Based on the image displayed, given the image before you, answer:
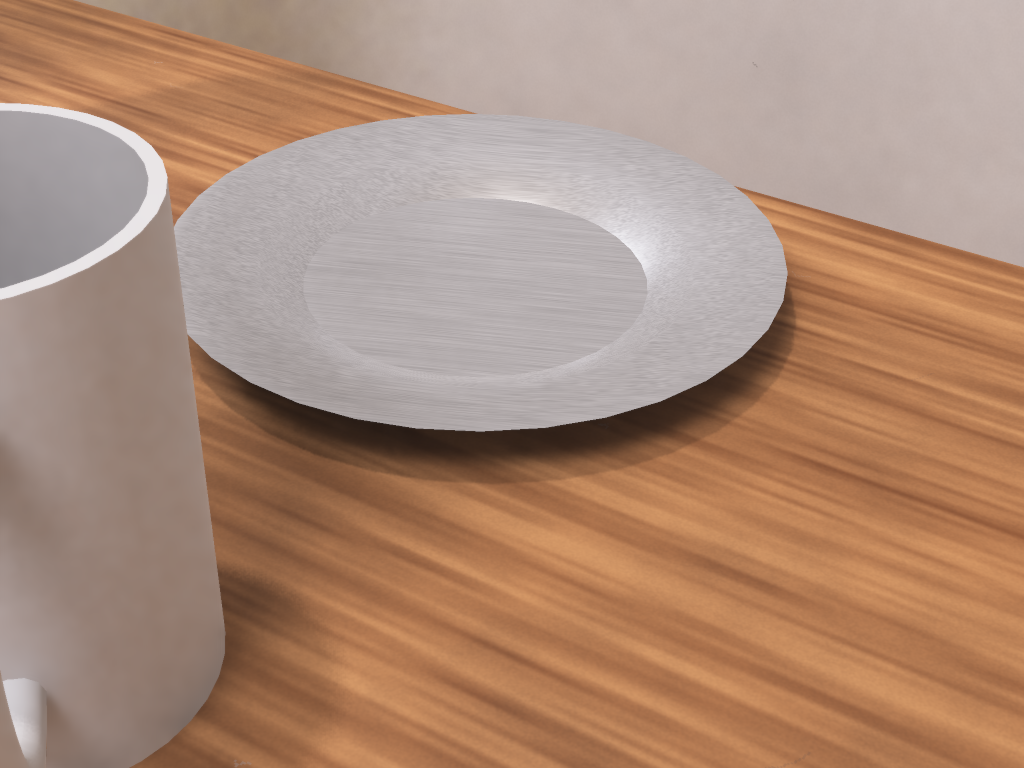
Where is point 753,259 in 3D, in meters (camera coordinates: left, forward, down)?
(-0.065, 0.404, -0.034)

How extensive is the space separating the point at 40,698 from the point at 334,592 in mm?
75

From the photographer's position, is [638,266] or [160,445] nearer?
[160,445]

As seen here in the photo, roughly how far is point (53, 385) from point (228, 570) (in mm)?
102

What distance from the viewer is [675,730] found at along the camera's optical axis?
0.284 metres

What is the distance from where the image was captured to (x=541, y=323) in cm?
39.3

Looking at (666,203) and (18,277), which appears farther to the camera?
(666,203)

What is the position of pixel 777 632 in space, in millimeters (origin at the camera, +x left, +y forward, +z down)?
(-54, 306, 51)

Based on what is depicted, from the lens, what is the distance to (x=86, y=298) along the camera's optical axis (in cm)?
22.2

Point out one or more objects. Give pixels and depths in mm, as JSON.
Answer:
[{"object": "plate", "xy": [476, 272], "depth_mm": 414}]

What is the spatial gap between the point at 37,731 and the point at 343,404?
11.8 centimetres

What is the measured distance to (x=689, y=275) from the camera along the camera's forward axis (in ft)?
1.326

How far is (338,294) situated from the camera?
40.3 cm

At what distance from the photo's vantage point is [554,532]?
1.085 ft

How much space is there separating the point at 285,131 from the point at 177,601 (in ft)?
0.843

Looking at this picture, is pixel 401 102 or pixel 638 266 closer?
pixel 638 266

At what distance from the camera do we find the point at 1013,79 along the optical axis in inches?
19.96

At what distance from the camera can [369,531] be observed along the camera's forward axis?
1.082ft
